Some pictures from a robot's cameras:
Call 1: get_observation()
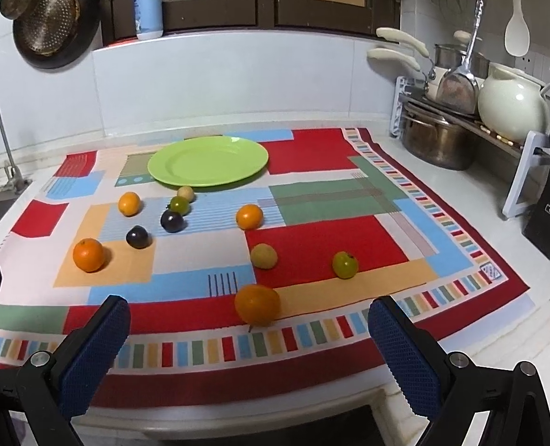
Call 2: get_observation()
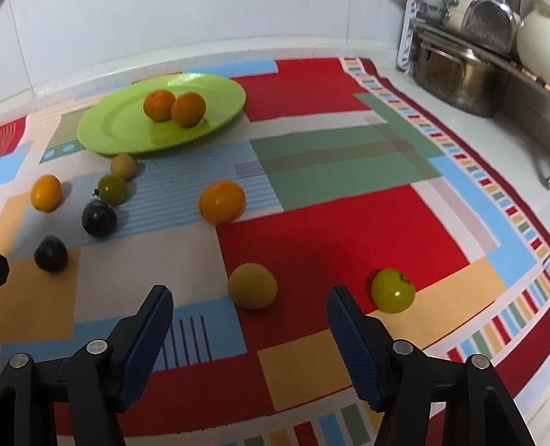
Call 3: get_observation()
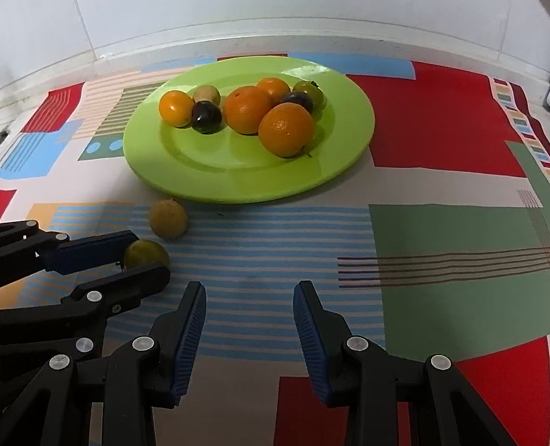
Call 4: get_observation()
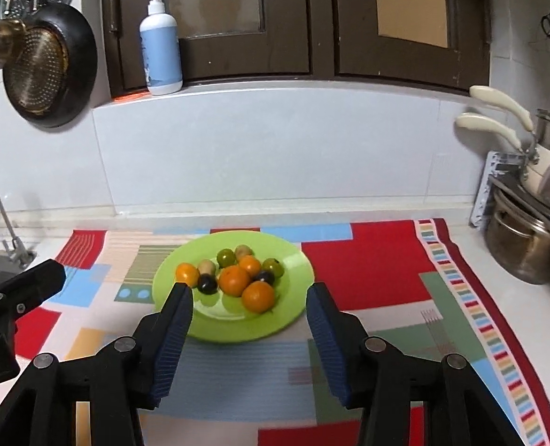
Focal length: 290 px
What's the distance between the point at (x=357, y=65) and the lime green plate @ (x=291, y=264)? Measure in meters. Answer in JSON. {"answer_m": 0.351}
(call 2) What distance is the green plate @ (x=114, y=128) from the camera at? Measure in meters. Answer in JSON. {"answer_m": 0.306}
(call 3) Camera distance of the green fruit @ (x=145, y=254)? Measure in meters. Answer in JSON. {"answer_m": 0.149}
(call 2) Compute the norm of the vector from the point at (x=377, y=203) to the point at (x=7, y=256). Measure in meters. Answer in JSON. {"answer_m": 0.342}
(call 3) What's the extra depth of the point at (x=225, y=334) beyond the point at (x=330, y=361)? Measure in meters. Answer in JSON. {"answer_m": 0.070}
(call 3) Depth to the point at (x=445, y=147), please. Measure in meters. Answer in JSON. {"answer_m": 0.226}
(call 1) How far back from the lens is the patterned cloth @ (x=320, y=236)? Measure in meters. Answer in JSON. {"answer_m": 0.364}
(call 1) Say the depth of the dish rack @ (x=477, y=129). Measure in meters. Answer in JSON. {"answer_m": 0.425}
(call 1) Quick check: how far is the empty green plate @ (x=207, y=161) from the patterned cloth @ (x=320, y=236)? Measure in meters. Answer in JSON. {"answer_m": 0.279}
